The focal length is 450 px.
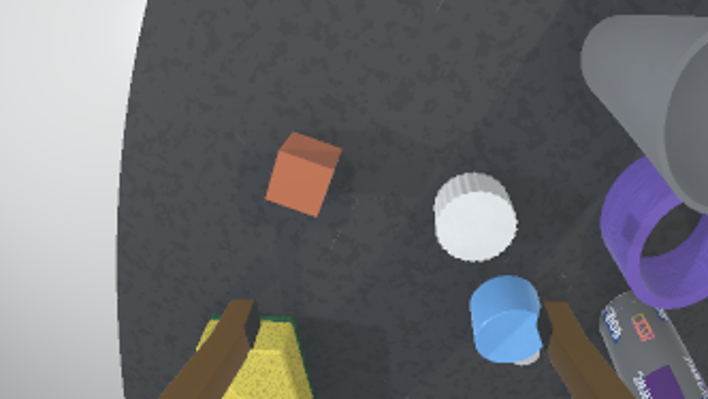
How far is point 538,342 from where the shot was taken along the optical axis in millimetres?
268

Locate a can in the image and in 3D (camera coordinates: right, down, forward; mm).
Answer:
[662,376], at (187, 103, 210)

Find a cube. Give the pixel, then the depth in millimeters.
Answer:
(303,173), 239 millimeters

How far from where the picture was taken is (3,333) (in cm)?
147.3

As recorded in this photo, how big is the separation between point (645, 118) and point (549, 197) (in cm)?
13.0

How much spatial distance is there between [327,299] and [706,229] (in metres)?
0.279

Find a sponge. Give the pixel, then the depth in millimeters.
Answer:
[271, 380], 310 millimeters

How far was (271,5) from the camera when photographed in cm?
22.8

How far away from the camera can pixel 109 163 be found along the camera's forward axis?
1.034m

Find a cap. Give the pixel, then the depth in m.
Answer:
(474, 216), 0.245 m

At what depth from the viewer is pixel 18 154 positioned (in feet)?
3.446

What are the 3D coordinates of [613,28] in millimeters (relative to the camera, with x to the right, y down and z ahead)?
(122, -88, 182)

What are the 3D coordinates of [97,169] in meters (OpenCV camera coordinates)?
(-0.674, -0.098, 1.047)

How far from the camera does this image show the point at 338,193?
277 mm

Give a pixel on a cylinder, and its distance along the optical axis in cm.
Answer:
(506, 318), 26.1 cm

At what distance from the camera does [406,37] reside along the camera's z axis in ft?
0.751

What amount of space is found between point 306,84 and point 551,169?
152 millimetres

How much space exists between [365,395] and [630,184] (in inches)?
10.88

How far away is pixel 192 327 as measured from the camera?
0.349m
